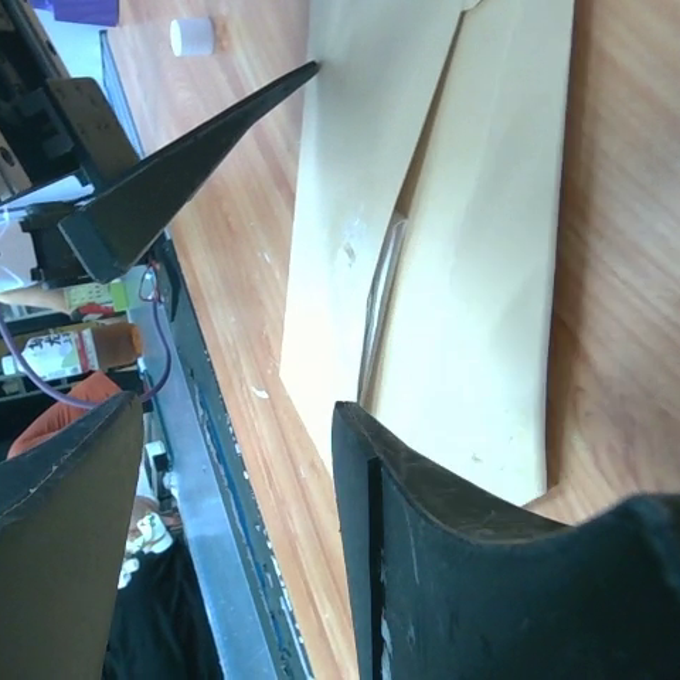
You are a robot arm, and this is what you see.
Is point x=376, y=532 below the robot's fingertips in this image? Yes.
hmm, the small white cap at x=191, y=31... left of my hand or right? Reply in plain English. Confirmed: left.
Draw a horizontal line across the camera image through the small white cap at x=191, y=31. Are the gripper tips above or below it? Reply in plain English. In the camera image, the gripper tips are below the small white cap at x=191, y=31.
